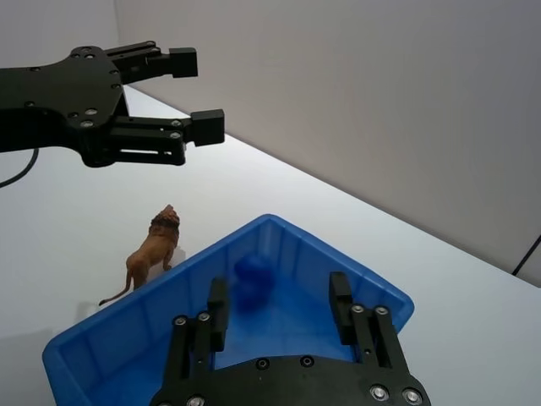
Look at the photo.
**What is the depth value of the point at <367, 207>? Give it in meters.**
0.525 m

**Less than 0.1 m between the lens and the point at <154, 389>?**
nope

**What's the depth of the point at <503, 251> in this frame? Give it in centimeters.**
43.6 cm

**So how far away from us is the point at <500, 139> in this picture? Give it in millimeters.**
391 mm

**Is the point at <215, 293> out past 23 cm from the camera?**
nope

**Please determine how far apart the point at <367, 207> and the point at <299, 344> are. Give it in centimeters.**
27.1 cm

